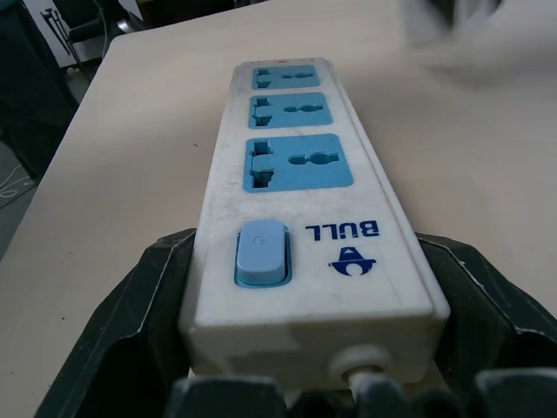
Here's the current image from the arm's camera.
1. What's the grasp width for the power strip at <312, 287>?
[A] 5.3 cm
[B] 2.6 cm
[A]
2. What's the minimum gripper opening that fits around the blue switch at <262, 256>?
1.1 cm
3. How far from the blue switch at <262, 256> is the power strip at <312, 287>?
1.2 cm
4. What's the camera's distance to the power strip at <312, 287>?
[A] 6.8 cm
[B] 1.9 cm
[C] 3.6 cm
[A]
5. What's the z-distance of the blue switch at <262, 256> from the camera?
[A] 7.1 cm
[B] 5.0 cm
[A]
